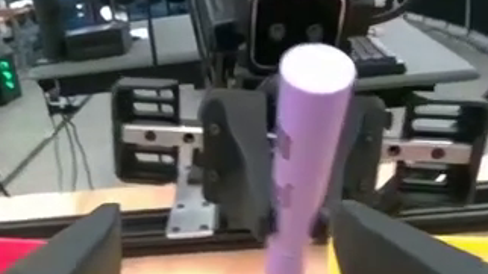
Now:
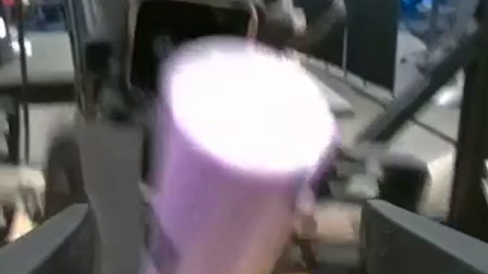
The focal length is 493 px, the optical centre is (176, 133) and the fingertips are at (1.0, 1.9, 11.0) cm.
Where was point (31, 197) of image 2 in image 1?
[190, 141]
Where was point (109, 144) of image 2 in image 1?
[244, 102]
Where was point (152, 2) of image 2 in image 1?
out of view
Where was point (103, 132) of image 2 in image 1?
[239, 94]
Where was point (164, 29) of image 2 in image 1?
[277, 19]
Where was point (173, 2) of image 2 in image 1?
out of view
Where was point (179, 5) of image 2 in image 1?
out of view
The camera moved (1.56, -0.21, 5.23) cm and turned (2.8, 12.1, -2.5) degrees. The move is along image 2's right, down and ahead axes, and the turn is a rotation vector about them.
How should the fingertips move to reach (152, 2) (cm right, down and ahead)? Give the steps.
Same point in image 1: out of view, so can't triangulate
Depth: about 17.1 cm
Right of the camera = (x - centre x) * depth / focal length = (152 - 176) * 17.1 / 493 = -0.8 cm
Down from the camera = (y - centre y) * depth / focal length = (2 - 133) * 17.1 / 493 = -4.5 cm
From the fingertips = (right, down, depth) - fingertips = (-0.8, -4.5, 17.1) - (1.0, 1.9, 11.0) = (-1.8, -6.4, 6.1) cm
Would closing now pinch that exact spot? no
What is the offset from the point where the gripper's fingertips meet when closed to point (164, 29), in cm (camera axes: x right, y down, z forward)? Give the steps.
Same point in image 1: (277, 19)
Lens distortion: small
Corrected for the turn = (277, 19) rotated by (-2.8, -12.1, 2.5) degrees = (175, 48)
Shift in y = 48 - 29 = 19 px
Pixels from centre = 48 - 133 = -85 px
Depth = (focal length * move down - pixels from centre * move ahead) / shift = (493 * (-0.21) - (-85) * 5.23) / 19 = (-103.53 - (-444.55)) / 19 = 341.02 / 19 = 17.9 cm
Right of the camera = (x - centre x) * depth / focal length = (164 - 176) * 17.9 / 493 = -0.4 cm
Down from the camera = (y - centre y) * depth / focal length = (29 - 133) * 17.9 / 493 = -3.8 cm
From the fingertips = (right, down, depth) - fingertips = (-0.4, -3.8, 17.9) - (1.0, 1.9, 11.0) = (-1.4, -5.7, 6.9) cm
Would closing now pinch that exact spot? no
